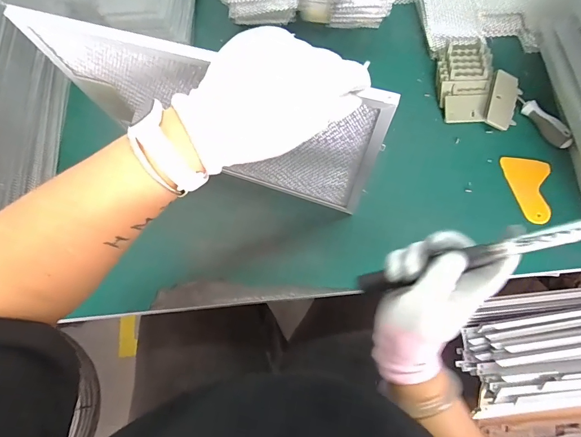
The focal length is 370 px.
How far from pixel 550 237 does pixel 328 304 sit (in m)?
0.469

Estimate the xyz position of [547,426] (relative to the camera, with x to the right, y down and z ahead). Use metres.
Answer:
(0.563, 0.455, 0.811)

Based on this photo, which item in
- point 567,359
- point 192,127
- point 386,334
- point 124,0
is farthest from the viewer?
point 567,359

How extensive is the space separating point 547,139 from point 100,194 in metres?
0.612

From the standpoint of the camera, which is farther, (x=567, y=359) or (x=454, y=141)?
(x=567, y=359)

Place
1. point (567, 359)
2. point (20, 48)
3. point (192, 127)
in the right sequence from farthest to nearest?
point (567, 359) → point (20, 48) → point (192, 127)

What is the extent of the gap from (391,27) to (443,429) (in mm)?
613

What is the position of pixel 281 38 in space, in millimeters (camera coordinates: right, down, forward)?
(-7, -137, 282)

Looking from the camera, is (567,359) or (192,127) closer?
(192,127)

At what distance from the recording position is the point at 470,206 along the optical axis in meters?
0.539

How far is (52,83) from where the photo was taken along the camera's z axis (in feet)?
1.858

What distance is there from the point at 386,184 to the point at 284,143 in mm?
362

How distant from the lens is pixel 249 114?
29.6 cm

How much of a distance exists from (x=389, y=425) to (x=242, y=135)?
0.261 metres

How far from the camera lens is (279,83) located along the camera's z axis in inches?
11.48

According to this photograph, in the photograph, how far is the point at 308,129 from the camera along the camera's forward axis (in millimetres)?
297

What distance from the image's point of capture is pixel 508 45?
2.085 feet

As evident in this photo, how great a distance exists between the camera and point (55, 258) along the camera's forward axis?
259 millimetres

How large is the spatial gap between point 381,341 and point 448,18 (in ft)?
1.757

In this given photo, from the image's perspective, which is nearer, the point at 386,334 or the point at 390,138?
the point at 386,334

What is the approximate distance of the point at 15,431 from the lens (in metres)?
0.224

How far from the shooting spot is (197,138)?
28.7 centimetres

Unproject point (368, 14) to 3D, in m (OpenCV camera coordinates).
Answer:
(0.130, -0.340, 0.615)
